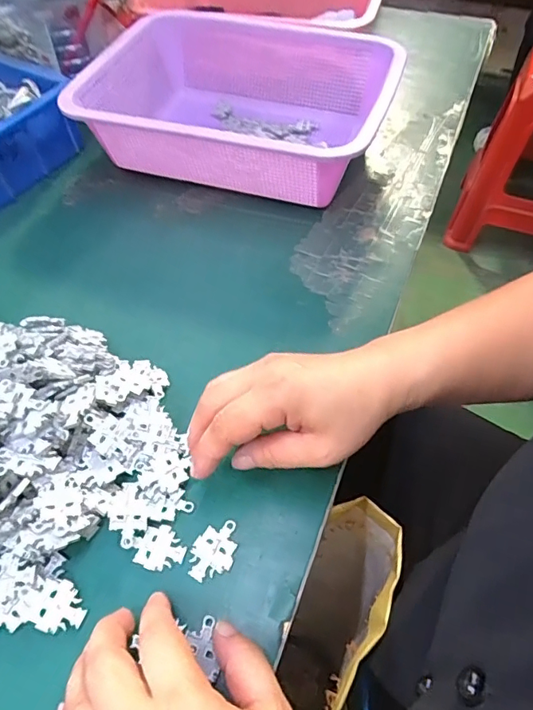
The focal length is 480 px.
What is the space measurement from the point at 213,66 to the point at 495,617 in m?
0.59

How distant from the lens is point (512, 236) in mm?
1381

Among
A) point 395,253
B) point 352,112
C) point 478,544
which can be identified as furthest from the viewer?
point 352,112

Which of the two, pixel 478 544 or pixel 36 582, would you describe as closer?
pixel 478 544

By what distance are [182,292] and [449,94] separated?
0.43 meters

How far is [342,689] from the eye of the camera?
340 mm

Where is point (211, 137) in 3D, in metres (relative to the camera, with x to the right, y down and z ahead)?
(-0.047, -0.185, 0.404)

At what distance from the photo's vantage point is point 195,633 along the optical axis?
261mm

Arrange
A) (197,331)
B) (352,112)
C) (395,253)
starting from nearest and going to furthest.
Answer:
(197,331)
(395,253)
(352,112)

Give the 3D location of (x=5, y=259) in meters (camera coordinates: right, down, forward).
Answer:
(-0.247, -0.090, 0.450)

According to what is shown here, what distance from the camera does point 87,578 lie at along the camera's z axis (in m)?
0.28

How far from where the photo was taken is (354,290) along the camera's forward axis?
40.7 centimetres

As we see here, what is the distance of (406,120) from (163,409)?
450 mm

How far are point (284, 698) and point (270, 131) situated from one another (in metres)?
0.50

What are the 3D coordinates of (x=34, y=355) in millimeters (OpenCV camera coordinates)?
(-168, 0, 345)

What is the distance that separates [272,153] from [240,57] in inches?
8.72

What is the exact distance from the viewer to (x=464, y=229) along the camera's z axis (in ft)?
4.72

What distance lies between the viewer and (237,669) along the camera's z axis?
0.23m

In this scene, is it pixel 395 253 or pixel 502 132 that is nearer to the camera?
pixel 395 253

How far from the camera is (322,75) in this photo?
1.727 ft

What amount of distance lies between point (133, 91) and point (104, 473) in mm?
432

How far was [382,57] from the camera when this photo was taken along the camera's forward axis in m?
0.49

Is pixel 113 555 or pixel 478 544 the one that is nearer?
pixel 478 544
